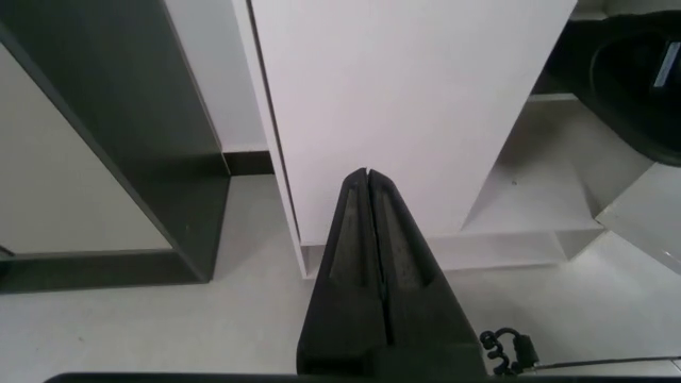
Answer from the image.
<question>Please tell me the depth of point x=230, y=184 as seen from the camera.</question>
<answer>That's 765mm.</answer>
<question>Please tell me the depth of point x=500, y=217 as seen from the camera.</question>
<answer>That's 535mm.</answer>
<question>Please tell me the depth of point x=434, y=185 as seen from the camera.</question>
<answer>That's 431mm.</answer>
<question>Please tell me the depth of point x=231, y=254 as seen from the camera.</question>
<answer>That's 658mm.</answer>
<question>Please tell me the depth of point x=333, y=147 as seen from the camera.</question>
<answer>That's 370mm.</answer>
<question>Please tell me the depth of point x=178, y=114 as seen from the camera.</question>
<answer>That's 529mm.</answer>
